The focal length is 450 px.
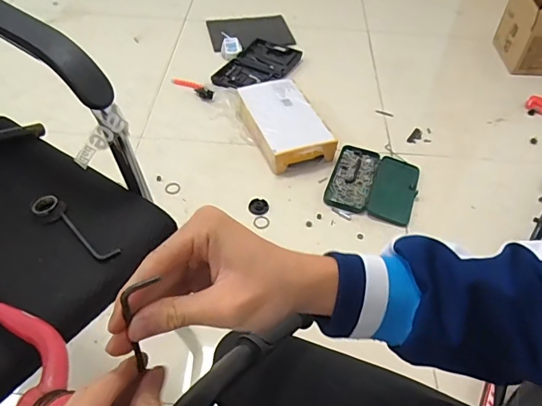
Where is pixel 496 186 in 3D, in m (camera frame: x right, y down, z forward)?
(0.677, -0.048, 1.359)

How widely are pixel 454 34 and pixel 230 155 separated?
120.4cm

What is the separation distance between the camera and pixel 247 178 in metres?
1.305

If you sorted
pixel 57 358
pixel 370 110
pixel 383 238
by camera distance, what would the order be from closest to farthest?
pixel 57 358
pixel 383 238
pixel 370 110

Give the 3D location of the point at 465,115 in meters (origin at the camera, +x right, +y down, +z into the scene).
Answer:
(0.669, -0.303, 1.563)

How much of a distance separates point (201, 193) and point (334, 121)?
1.598ft

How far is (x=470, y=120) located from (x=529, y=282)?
4.514 ft

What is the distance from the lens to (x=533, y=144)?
4.893 ft

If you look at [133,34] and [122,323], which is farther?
[133,34]

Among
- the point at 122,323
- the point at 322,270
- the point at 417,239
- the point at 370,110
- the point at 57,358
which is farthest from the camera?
the point at 370,110

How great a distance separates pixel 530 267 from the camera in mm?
330

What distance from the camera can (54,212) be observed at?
1.997 ft

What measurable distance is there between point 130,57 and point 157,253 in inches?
63.98

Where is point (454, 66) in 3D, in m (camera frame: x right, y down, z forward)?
(0.717, -0.532, 1.766)

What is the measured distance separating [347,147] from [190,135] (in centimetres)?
49.8

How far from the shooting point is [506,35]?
5.822 ft

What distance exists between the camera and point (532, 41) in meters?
1.626

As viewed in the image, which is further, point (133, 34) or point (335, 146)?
point (133, 34)

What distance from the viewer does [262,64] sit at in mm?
1664

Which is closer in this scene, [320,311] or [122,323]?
[122,323]

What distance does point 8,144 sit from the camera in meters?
0.699

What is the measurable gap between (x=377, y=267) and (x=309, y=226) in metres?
0.898

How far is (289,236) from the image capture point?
119.1 cm
